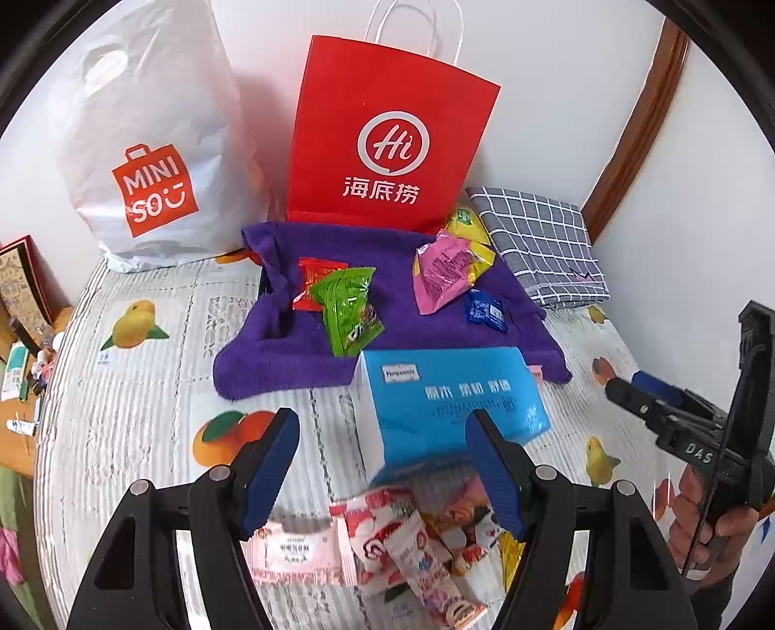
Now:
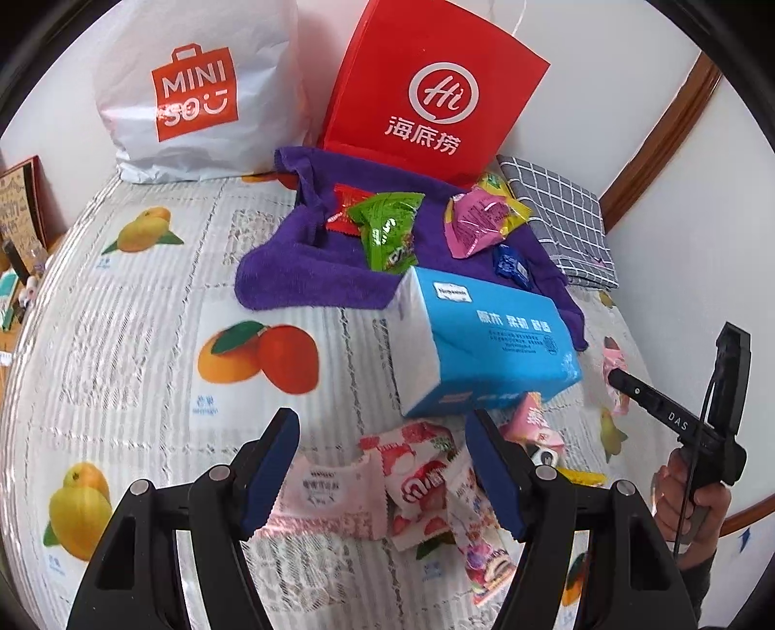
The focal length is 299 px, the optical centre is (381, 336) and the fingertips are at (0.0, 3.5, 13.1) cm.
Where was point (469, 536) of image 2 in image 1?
[422, 588]
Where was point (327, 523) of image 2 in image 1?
[303, 575]
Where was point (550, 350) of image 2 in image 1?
[509, 409]
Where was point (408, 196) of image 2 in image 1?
[359, 273]
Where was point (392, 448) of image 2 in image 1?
[356, 514]
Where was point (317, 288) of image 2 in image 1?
[284, 377]
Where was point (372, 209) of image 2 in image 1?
[327, 290]
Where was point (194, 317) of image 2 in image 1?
[185, 409]
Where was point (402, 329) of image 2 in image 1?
[360, 408]
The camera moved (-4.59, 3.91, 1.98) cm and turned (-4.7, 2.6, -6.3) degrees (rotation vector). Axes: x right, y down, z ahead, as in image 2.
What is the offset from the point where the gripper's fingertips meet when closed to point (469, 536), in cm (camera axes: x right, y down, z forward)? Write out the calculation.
Same point in image 1: (422, 588)
Lens distortion: too large to triangulate
Depth ≈ 13.0 cm
Right of the camera ≈ 4.8 cm
Down from the camera ≈ 10.8 cm
From the fingertips = (right, down, depth) - fingertips = (4.8, 10.8, 13.0) - (0.0, 3.5, 13.1) = (4.8, 7.3, -0.1) cm
Between the fingers? no
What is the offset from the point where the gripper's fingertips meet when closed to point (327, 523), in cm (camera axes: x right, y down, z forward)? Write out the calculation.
Same point in image 1: (303, 575)
Lens distortion: too large to triangulate
Depth ≈ 13.3 cm
Right of the camera ≈ -2.8 cm
Down from the camera ≈ 9.8 cm
From the fingertips = (right, down, depth) - fingertips = (-2.8, 9.8, 13.3) - (0.0, 3.5, 13.1) = (-2.8, 6.3, 0.2) cm
Between the fingers? no
